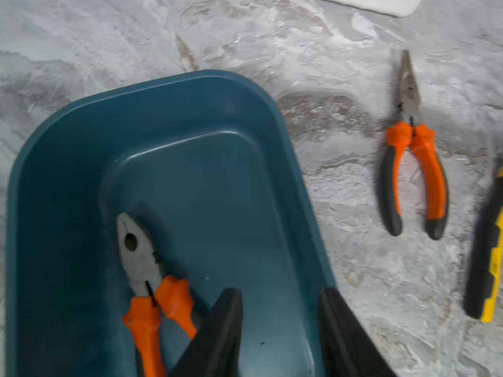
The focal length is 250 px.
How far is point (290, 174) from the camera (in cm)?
15.6
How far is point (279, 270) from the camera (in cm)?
19.5
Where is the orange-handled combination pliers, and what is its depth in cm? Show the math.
Pixel: (171, 299)
Opposite edges: (130, 304), (192, 298)
Size in the image = √((192 − 130)² + (304 − 298)²) = 62 px
True size ≈ 4.3 cm
Distance = focal length × true size / size in the image = 250 × 4.3 / 62 = 17.3 cm
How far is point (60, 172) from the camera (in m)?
0.17
